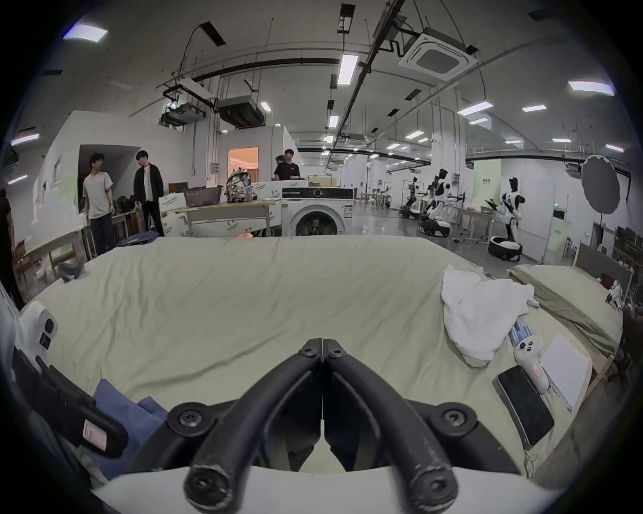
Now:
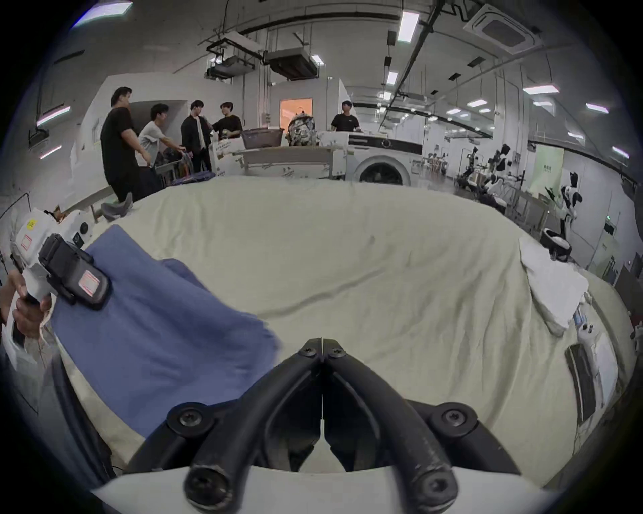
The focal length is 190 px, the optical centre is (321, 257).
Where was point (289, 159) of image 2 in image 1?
[228, 215]
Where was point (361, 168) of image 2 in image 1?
[296, 219]
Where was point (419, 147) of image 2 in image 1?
[352, 191]
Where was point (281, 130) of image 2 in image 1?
[220, 187]
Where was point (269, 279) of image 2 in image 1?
[184, 351]
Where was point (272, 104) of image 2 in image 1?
[220, 153]
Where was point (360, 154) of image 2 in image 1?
[293, 205]
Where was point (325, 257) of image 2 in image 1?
[229, 329]
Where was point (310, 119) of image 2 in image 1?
[246, 175]
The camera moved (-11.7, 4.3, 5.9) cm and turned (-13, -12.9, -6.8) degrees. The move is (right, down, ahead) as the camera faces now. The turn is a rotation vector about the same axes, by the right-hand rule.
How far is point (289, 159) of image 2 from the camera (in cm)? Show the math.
In image 1: (228, 215)
Lens distortion: too large to triangulate
Depth ≈ 138.1 cm
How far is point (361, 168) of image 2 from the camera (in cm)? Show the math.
In image 1: (296, 219)
Lens distortion: too large to triangulate
Depth ≈ 135.1 cm
